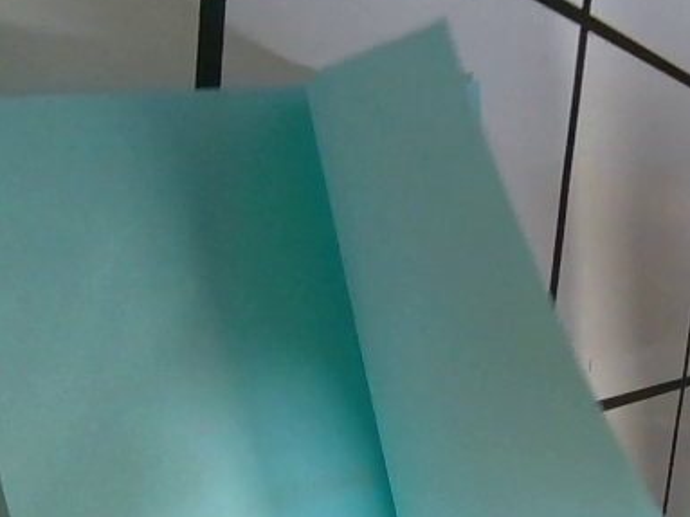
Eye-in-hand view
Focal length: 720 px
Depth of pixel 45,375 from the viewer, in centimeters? 9.3cm.
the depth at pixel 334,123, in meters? 0.101m.
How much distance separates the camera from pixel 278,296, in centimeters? 11.6cm.
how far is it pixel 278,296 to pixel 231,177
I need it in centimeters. 2.0cm.
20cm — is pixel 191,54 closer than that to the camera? Yes.
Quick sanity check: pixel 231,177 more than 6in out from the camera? No.
